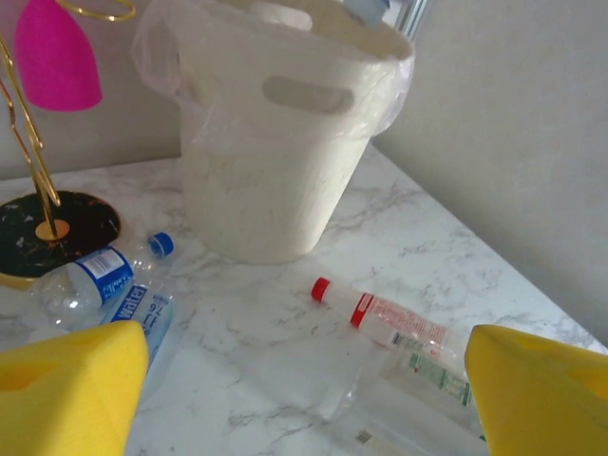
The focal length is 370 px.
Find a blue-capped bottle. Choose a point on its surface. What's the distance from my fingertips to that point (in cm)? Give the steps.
Where the fingertips would meet: pixel (306, 342), depth ≈ 9.5 cm
Blue-capped bottle: pixel (72, 294), depth ≈ 37.2 cm
Forward = object depth - fingertip depth = 37.2 - 9.5 = 27.7 cm
Right of the fingertips ≈ -23.3 cm
Down from the fingertips ≈ 3.8 cm
Straight-line distance = √(forward² + right² + down²) = √(27.7² + (-23.3)² + 3.8²) = 36.4 cm
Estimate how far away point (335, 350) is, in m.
0.453
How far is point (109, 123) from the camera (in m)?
0.570
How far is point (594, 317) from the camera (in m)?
0.638
